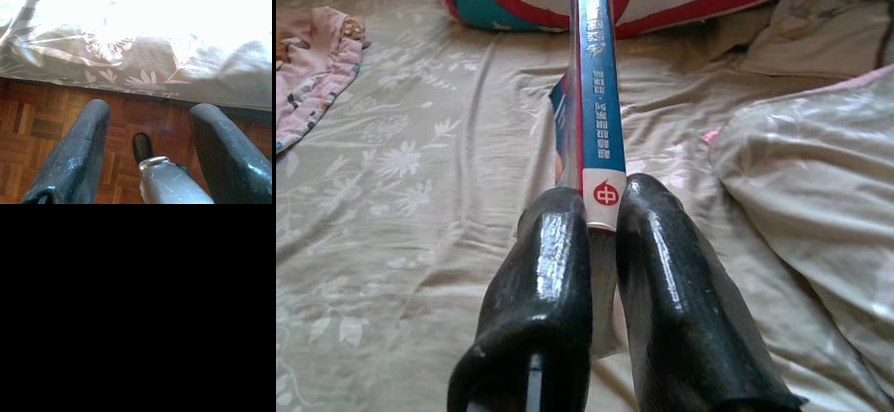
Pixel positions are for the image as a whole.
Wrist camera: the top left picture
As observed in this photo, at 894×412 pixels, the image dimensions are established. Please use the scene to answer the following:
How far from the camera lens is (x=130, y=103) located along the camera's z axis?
69.1 cm

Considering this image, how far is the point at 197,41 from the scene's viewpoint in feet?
0.816

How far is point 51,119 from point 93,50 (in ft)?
1.766

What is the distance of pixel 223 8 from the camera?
242 millimetres

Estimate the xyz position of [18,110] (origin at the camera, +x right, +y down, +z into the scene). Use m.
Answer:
(-0.494, 0.035, 0.719)

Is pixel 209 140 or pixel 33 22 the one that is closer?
pixel 209 140

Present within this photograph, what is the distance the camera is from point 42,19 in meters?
0.265

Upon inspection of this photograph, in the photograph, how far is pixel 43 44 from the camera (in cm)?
27.6

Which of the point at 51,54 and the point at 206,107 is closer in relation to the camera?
the point at 206,107

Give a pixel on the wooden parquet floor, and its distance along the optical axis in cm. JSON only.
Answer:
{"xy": [38, 128], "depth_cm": 70.8}

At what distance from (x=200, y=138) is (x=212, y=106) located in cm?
1.9

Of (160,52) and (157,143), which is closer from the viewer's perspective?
(160,52)

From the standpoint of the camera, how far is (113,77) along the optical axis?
0.310 m

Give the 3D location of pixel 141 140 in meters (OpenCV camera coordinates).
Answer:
(0.020, 0.147, 0.663)

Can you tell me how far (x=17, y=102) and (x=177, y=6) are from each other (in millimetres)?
749

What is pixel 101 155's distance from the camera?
0.081 metres

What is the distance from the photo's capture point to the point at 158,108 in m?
0.686

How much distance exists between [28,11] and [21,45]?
53 mm
